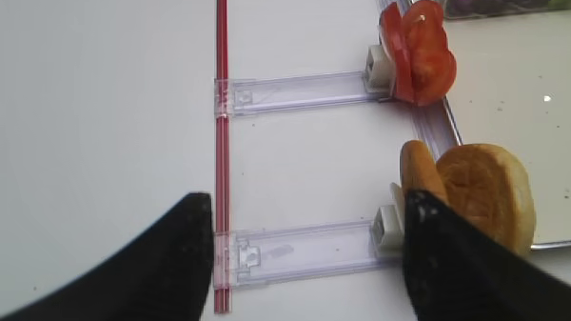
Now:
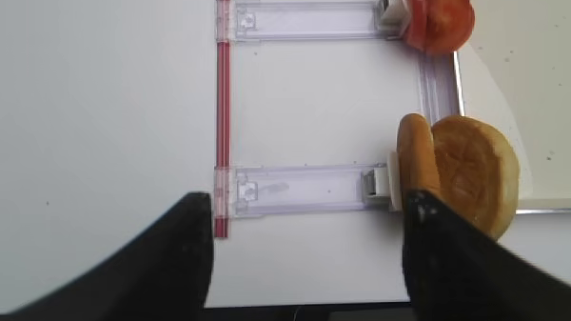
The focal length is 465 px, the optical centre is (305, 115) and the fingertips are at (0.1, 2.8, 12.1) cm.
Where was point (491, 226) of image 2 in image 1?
[513, 241]
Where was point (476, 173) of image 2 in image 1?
[485, 192]
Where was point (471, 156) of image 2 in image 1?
[477, 176]
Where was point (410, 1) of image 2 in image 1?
[392, 52]
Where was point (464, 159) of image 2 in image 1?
[471, 183]
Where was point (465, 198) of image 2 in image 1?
[481, 222]
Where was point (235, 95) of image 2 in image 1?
[234, 164]
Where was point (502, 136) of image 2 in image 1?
[502, 149]
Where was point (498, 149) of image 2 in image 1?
[500, 158]
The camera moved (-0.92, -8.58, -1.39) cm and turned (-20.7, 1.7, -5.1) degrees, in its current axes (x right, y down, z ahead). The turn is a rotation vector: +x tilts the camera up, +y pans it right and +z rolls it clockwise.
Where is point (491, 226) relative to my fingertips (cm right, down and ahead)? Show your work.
In image 1: (513, 241)
Lens distortion: small
With the camera's turn undone = (513, 241) rotated by (20.7, -1.7, 5.1) degrees = (485, 86)
Shift in y = 86 − 226 = -140 px
Pixels from centre = 86 − 115 = -29 px
Depth = (focal length × move down − pixels from centre × move ahead) / shift = (465 × (-8.58) − (-29) × (-1.39)) / (-140) = (-3989.7 − 40.31) / (-140) = -4030.01 / (-140) = 28.8 cm
Right of the camera = (x − centre x) × depth / focal length = (491 − 305) × 28.8 / 465 = 11.5 cm
Down from the camera = (y − centre y) × depth / focal length = (226 − 115) × 28.8 / 465 = 6.9 cm
From the fingertips = (right, down, depth) − fingertips = (11.5, 6.9, 28.8) − (0.1, 2.8, 12.1) = (11.4, 4.1, 16.7) cm
Would closing now pinch that exact spot? no
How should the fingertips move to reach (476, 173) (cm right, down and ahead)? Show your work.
In image 1: (485, 192)
Lens distortion: small
With the camera's turn undone = (485, 192) rotated by (20.7, -1.7, 5.1) degrees = (469, 38)
Shift in y = 38 − 173 = -135 px
Pixels from centre = 38 − 115 = -77 px
Depth = (focal length × move down − pixels from centre × move ahead) / shift = (465 × (-8.58) − (-77) × (-1.39)) / (-135) = (-3989.7 − 107.03) / (-135) = -4096.73 / (-135) = 30.3 cm
Right of the camera = (x − centre x) × depth / focal length = (476 − 305) × 30.3 / 465 = 11.1 cm
Down from the camera = (y − centre y) × depth / focal length = (173 − 115) × 30.3 / 465 = 3.8 cm
From the fingertips = (right, down, depth) − fingertips = (11.1, 3.8, 30.3) − (0.1, 2.8, 12.1) = (11.0, 1.0, 18.2) cm
Would closing now pinch that exact spot? no
